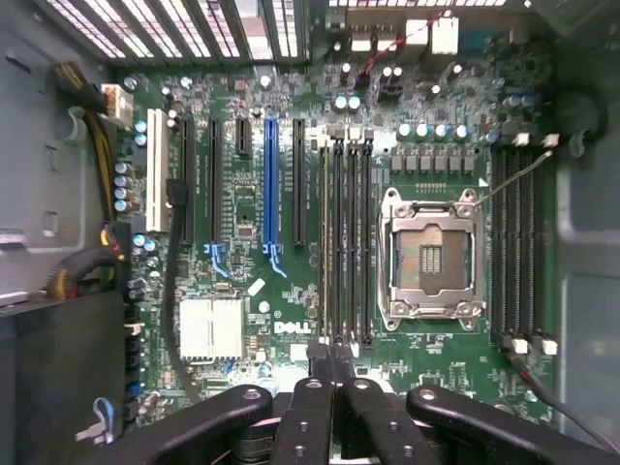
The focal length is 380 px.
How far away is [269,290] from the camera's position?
0.28 m

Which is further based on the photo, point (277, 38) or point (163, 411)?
point (163, 411)

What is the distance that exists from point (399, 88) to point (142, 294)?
0.24 meters

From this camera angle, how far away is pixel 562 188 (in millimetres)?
275

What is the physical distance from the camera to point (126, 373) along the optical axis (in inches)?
10.80

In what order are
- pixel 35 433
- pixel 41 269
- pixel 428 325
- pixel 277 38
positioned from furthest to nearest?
pixel 428 325
pixel 277 38
pixel 41 269
pixel 35 433

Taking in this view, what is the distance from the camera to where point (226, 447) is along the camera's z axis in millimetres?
94

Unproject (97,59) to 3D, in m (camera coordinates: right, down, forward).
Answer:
(-0.151, -0.127, 0.269)

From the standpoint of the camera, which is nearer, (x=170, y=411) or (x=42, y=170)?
(x=42, y=170)

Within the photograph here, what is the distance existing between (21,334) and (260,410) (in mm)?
138

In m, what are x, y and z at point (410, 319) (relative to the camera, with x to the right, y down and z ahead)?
(0.074, 0.060, 0.278)

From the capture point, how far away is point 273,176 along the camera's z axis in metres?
0.27

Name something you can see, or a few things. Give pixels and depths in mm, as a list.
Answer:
- processor socket (431,258): 276 mm

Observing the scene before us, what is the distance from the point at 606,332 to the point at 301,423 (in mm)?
236

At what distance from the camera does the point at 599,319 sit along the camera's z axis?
0.782ft

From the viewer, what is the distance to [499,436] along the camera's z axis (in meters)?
0.08

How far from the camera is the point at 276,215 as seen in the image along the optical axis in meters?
0.28

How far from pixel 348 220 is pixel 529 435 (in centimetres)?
20.3
